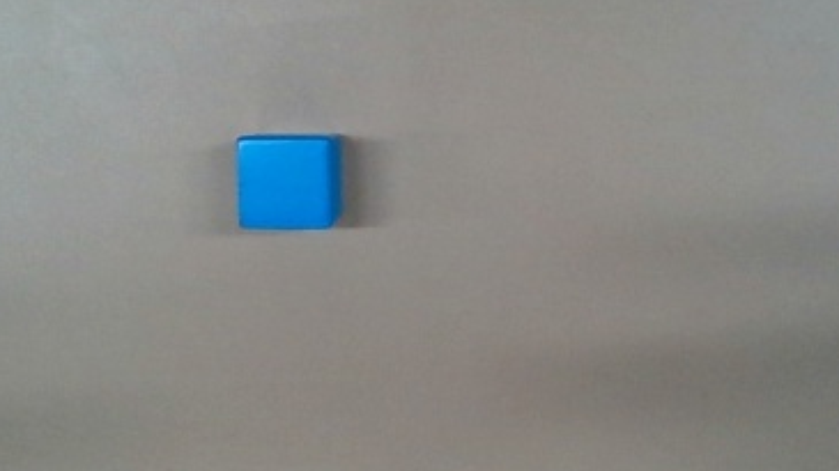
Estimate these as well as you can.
the blue block at pixel <290, 175> grip opening - 5.3 cm
